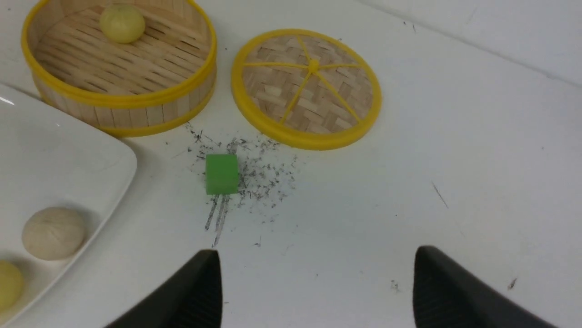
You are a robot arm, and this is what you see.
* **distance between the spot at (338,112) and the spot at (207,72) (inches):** 7
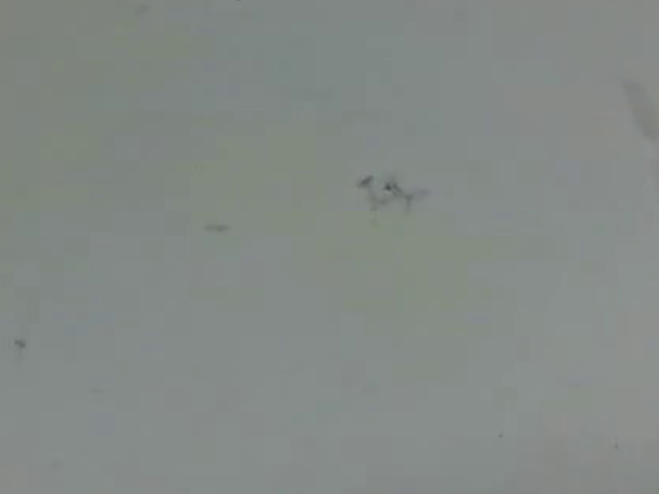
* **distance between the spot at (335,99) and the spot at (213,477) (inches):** 5
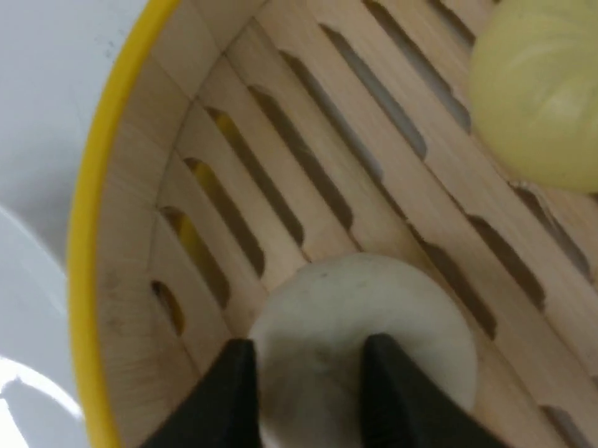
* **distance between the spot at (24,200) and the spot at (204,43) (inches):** 4
